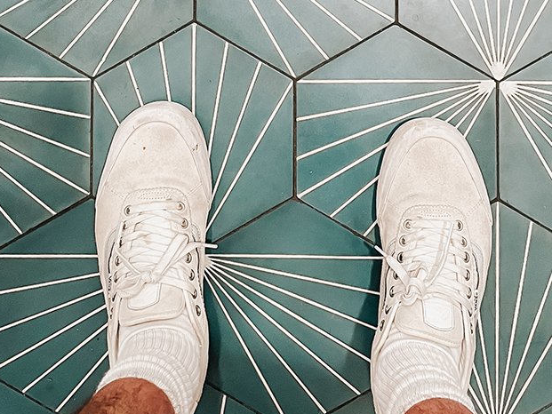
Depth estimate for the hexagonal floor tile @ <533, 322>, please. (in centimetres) 73.7cm
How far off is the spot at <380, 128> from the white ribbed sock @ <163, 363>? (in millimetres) 302mm
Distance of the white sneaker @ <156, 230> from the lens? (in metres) 0.727m
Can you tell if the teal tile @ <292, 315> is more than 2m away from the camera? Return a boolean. false
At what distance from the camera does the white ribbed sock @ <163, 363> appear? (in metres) 0.646m
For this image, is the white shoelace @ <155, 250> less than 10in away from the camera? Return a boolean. false
